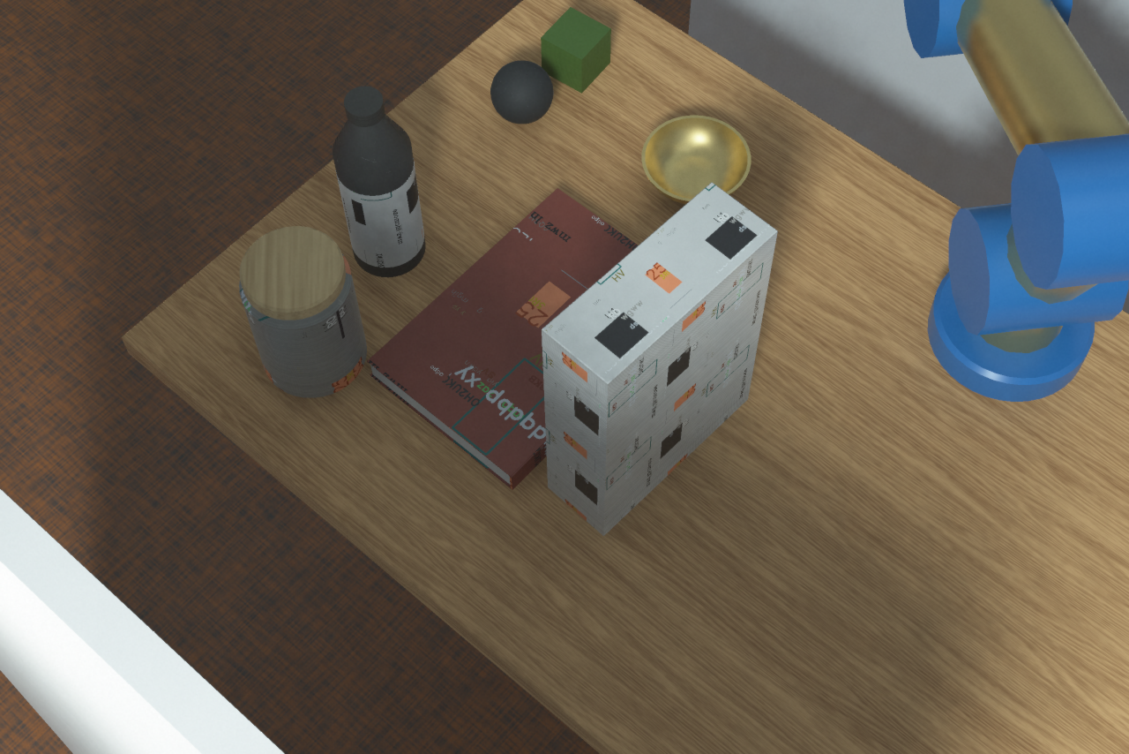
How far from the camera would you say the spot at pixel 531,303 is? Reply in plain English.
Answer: The camera depth at the spot at pixel 531,303 is 1.35 m.
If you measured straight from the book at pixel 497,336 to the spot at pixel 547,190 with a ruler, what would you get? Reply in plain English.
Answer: The actual distance between the book at pixel 497,336 and the spot at pixel 547,190 is close to 0.17 m.
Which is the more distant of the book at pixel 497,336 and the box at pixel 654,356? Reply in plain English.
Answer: Checking the book at pixel 497,336 against the box at pixel 654,356, the farther from the camera turns out to be the book.
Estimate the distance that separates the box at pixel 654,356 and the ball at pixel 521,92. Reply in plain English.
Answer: The actual distance between the box at pixel 654,356 and the ball at pixel 521,92 is close to 0.42 m.
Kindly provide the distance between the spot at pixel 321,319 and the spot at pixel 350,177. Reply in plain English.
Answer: The spot at pixel 350,177 lies at a distance from the spot at pixel 321,319 of about 0.12 m.
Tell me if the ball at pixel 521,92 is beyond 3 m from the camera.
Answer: nope
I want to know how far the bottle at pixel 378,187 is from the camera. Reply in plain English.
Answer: Looking through the camera, the bottle at pixel 378,187 is about 1.28 m away.
